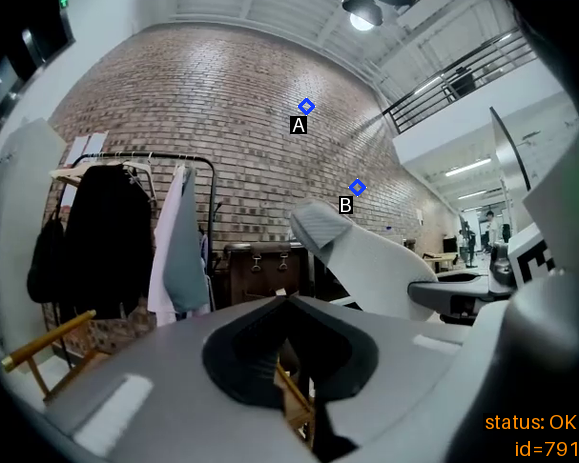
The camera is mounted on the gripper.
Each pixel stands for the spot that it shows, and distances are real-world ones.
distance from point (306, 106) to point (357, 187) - 114.4 cm.
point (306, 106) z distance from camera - 137.5 cm.
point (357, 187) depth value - 149.3 cm.
